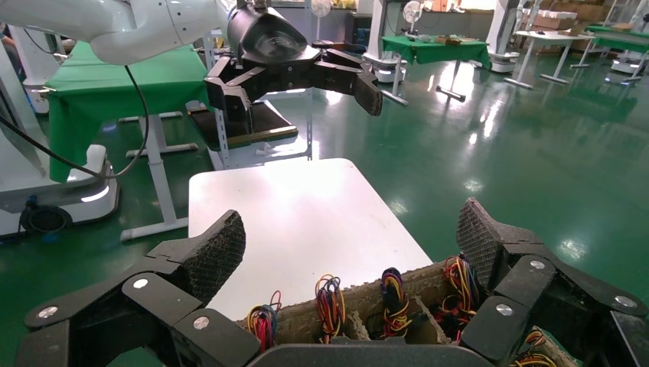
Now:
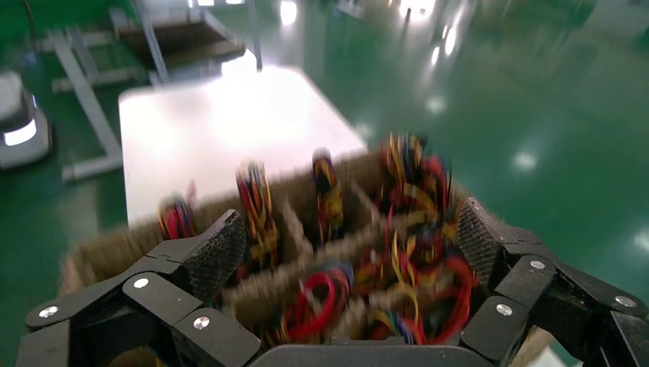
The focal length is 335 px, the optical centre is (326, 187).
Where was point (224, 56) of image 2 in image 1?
[278, 141]
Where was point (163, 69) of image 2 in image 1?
[226, 151]
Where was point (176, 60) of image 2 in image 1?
[236, 143]
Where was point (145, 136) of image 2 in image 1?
[208, 213]
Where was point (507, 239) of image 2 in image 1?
on the gripper
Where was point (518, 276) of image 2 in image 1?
on the gripper
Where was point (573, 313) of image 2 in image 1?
on the gripper
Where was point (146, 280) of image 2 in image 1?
on the gripper
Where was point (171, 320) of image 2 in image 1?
on the gripper
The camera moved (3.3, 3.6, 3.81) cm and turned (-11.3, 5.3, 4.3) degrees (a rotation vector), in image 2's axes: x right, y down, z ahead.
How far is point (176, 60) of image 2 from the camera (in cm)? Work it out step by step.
In image 1: (236, 143)
Lens distortion: small
Without the rotation = (236, 143) rotated by (11.3, -5.3, -4.3) degrees = (191, 79)
Parallax in y = 79 - 60 = 19 px
Pixels from centre = 79 - 187 = -108 px
Depth = (focal length * move down - pixels from centre * move ahead) / parallax = (335 * 3.6 - (-108) * 3.81) / 19 = (1206 - (-411.48)) / 19 = 1617.48 / 19 = 85.1 cm
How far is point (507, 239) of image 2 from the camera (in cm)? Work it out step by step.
In image 1: it moves with the camera, so can't triangulate
Depth: about 11.2 cm
